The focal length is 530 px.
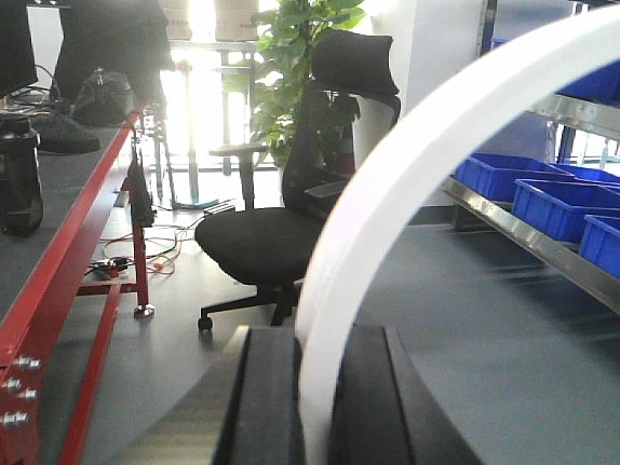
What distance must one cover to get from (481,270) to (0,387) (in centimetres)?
255.0

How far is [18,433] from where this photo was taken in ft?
2.131

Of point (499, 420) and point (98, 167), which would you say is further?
point (499, 420)

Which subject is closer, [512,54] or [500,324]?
[512,54]

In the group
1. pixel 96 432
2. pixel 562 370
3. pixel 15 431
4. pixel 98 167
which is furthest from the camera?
pixel 562 370

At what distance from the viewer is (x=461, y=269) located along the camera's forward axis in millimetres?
2797

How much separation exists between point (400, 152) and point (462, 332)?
2275 mm

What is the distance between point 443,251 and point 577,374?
107.4cm

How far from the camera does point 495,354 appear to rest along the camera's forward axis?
2.106 m

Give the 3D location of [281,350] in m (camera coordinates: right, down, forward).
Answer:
(-0.005, 0.021, 0.097)

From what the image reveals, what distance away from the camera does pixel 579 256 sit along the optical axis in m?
2.036

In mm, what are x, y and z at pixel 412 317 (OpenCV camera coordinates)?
(439, 367, 2312)

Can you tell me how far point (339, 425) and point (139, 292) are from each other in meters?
2.333

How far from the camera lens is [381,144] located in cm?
9.6

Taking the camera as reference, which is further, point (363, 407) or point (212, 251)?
point (212, 251)

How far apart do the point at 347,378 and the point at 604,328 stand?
261.3cm

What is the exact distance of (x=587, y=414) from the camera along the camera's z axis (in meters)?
1.826

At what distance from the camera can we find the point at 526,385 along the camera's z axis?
194.1 centimetres

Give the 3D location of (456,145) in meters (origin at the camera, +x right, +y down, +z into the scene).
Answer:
(0.022, -0.013, 0.080)

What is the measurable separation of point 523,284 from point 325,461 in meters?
2.829

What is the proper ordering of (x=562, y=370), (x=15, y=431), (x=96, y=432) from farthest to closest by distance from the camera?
(x=562, y=370), (x=96, y=432), (x=15, y=431)

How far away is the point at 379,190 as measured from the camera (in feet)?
0.273

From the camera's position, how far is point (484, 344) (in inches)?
85.02
